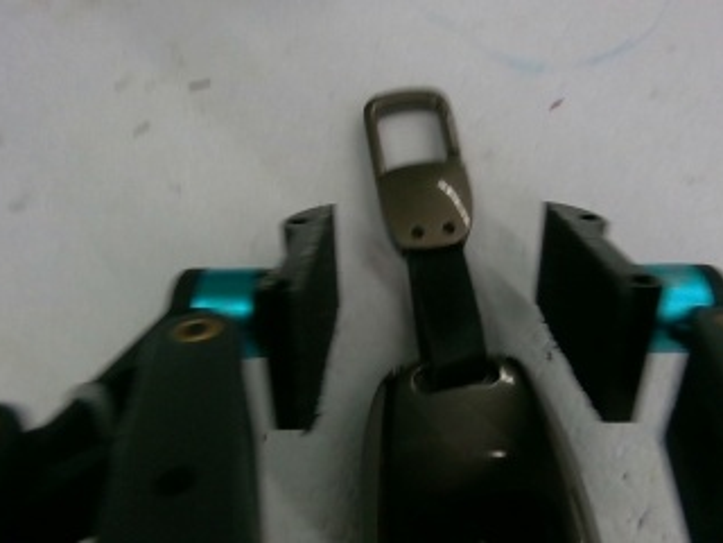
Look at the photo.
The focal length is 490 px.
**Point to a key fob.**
column 453, row 419

